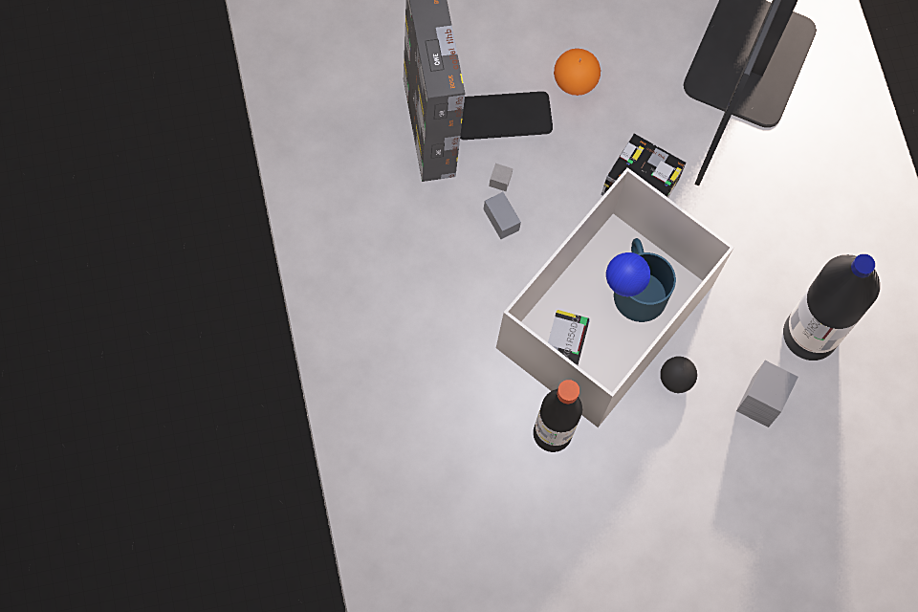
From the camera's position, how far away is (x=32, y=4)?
351.9cm

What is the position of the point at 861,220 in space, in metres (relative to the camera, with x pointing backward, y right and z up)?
(-2.735, 0.646, 0.138)

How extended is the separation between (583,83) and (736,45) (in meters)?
0.284

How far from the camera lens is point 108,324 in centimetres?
329.8

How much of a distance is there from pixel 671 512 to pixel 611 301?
343 millimetres

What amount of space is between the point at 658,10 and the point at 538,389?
2.281ft

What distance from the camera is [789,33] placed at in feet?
9.284

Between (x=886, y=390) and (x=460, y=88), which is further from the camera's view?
(x=886, y=390)

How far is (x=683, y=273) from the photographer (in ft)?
8.817

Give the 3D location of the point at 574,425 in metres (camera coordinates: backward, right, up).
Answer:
(-2.457, 0.166, -0.172)

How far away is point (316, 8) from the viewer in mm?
2816

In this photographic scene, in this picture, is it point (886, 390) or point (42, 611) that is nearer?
point (886, 390)

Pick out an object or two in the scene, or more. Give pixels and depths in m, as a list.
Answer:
- block (501, 215): 2.669 m
- mug (654, 291): 2.671 m

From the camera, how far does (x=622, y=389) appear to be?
2.520m

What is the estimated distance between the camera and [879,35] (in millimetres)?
3588

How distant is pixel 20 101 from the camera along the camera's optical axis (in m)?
3.445

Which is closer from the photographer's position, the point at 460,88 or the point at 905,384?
the point at 460,88

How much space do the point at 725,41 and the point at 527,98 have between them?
0.348 m
